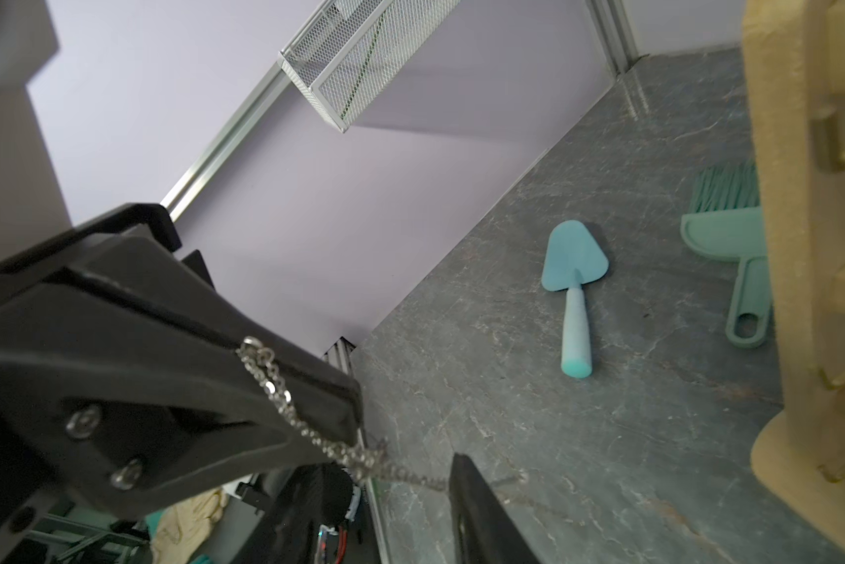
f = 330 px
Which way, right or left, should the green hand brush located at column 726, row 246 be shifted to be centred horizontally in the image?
Left
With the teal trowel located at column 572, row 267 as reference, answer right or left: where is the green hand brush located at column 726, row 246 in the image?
Right
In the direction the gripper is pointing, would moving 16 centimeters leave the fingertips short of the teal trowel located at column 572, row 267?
Yes
